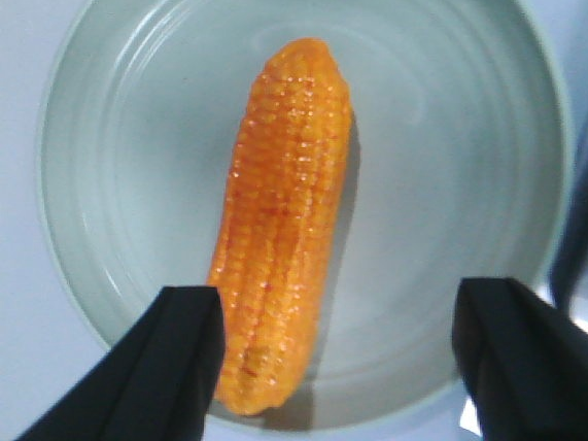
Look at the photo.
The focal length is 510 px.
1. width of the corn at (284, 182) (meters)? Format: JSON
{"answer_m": 0.039}
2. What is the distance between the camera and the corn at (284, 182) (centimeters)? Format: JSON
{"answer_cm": 16.8}
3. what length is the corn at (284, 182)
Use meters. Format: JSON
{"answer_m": 0.131}
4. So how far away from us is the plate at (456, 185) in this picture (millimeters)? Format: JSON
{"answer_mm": 191}
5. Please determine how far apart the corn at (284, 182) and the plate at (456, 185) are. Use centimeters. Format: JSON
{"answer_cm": 6.7}
